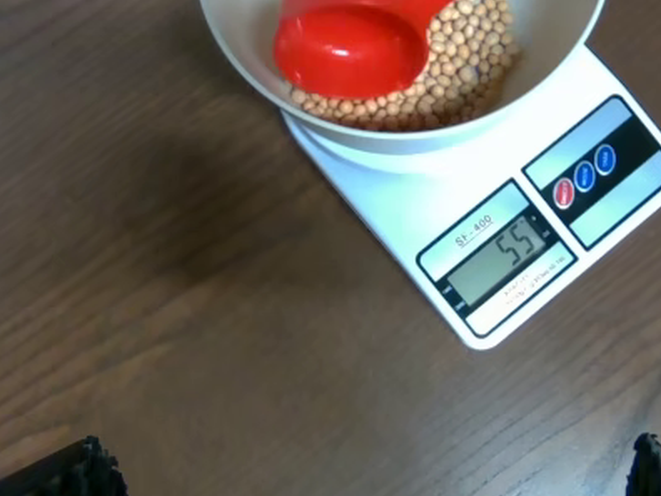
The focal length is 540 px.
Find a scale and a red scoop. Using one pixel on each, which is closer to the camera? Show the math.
Scale: pixel (496, 212), depth: about 28.6 cm
Red scoop: pixel (351, 35), depth: about 23.1 cm
Comparison: 23.1 < 28.6
Closer to the camera: red scoop
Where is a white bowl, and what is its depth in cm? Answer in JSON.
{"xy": [563, 17], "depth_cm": 23.5}
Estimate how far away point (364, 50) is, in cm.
23.6
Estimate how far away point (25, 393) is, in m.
0.300
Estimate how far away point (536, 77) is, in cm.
23.2
